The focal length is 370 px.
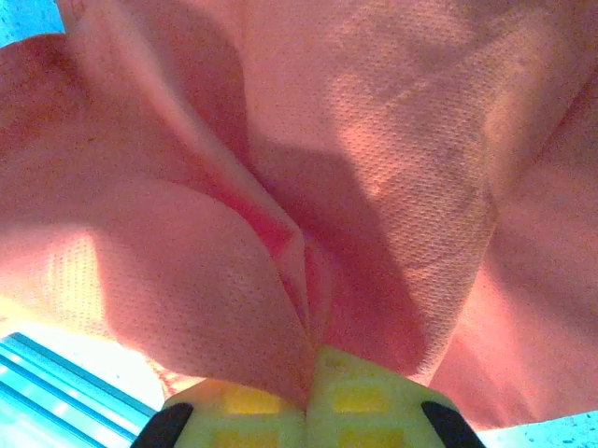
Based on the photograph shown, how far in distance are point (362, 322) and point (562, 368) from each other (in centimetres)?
9.0

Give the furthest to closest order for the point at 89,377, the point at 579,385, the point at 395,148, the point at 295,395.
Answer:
the point at 89,377 > the point at 579,385 > the point at 395,148 > the point at 295,395

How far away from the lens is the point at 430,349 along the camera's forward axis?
0.12 meters

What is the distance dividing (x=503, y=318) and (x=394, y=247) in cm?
7.4

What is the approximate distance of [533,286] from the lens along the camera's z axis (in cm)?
14.2

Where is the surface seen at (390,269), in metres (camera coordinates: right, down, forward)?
(0.029, 0.013, 0.117)

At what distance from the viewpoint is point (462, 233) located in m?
0.11

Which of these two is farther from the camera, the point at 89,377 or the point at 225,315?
the point at 89,377

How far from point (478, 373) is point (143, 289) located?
0.15 meters

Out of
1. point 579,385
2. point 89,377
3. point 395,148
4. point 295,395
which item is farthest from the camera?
point 89,377

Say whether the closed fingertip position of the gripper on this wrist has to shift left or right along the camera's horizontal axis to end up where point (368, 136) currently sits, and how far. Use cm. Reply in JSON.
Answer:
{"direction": "right", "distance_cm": 1.8}

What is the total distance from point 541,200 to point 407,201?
0.06 metres

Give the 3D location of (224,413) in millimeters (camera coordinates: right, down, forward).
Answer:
(-13, 32, 63)

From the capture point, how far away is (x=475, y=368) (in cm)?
16.3

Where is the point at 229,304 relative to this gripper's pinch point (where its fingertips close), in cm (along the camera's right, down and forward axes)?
(-1.7, -1.8, -1.2)

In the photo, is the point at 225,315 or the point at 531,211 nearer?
the point at 225,315

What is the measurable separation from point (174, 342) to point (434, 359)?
3.49 inches

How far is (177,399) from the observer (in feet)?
0.21

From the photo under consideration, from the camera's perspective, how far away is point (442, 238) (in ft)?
0.36

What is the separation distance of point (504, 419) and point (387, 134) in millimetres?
142

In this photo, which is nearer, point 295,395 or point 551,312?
point 295,395

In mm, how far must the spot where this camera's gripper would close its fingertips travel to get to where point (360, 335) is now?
39

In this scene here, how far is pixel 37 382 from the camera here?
0.29m

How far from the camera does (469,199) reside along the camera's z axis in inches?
4.25

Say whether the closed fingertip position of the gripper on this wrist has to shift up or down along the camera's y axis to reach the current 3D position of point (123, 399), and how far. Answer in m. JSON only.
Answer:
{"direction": "down", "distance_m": 0.088}

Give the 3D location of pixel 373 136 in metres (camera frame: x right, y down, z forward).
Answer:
(0.020, -0.026, 0.102)

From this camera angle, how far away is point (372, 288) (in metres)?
0.12
